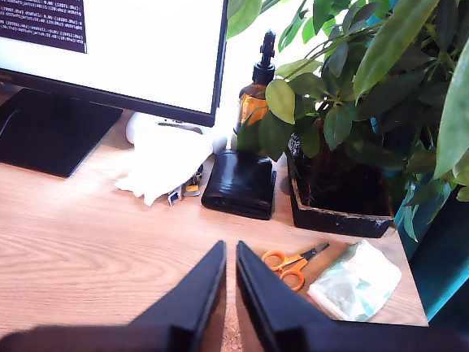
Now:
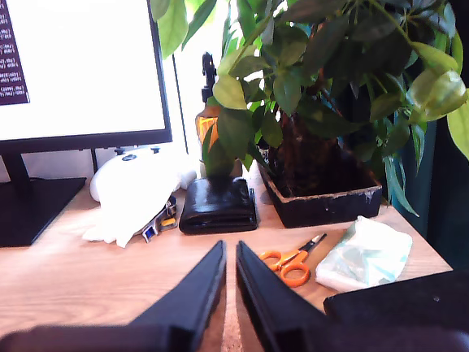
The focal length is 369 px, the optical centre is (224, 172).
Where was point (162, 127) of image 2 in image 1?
[208, 111]
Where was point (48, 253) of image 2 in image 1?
[82, 191]
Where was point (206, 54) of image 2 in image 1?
[270, 33]
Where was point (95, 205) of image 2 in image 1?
[129, 146]
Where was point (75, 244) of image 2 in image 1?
[107, 188]
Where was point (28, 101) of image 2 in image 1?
[85, 51]
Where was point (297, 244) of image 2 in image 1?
[301, 248]
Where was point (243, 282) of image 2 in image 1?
on the gripper
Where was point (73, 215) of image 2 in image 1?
[107, 153]
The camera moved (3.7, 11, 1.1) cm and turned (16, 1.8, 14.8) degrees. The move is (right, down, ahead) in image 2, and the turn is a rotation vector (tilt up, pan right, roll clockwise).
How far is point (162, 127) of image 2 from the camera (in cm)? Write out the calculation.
Match in image 1: (208, 111)
Lens distortion: small
Corrected for the turn = (208, 111) rotated by (-16, -1.8, -14.8) degrees = (195, 221)
Disparity in y = 221 - 127 = 94 px
Pixels from centre = 221 - 172 = 49 px
Depth = (focal length * move down - pixels from centre * move ahead) / disparity = (369 * 11 - 49 * 1.1) / 94 = (4059 - 53.9) / 94 = 4005.1 / 94 = 42.6 cm
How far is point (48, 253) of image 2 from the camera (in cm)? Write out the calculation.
Match in image 1: (82, 191)
Lens distortion: small
Corrected for the turn = (82, 191) rotated by (-16, -1.8, -14.8) degrees = (82, 340)
Disparity in y = 340 - 253 = 87 px
Pixels from centre = 340 - 172 = 168 px
Depth = (focal length * move down - pixels from centre * move ahead) / disparity = (369 * 11 - 168 * 1.1) / 87 = (4059 - 184.8) / 87 = 3874.2 / 87 = 44.5 cm
